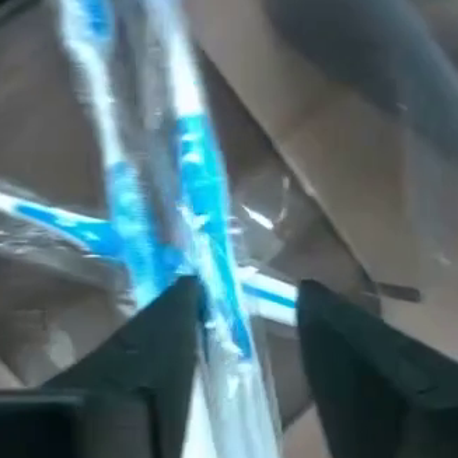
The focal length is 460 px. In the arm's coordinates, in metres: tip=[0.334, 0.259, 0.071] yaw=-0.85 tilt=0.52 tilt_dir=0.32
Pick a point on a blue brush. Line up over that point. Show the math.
Blue brush: pixel (202, 179)
Going straight down, the gripper lands at: (240, 306)
Gap right in the image: about -0.010 m
Gap up in the image: about 0.033 m
Image right, in the arm's axes = (cos(yaw), sin(yaw)) = (cos(-0.85), sin(-0.85)) = (0.660, -0.751)
Image up, in the arm's axes = (-sin(yaw), cos(yaw)) = (0.751, 0.660)
Move = gap right * image right + gap up * image up = -0.010 * (0.660, -0.751) + 0.033 * (0.751, 0.660) = (0.018, 0.029) m
Goal = tip + move = (0.334, 0.259) + (0.018, 0.029) = (0.352, 0.288) m
Length of the move = sqrt(0.018^2 + 0.029^2) = 0.034 m
Lined up to begin with (within 0.02 m)? 0.034 >= 0.02, so no
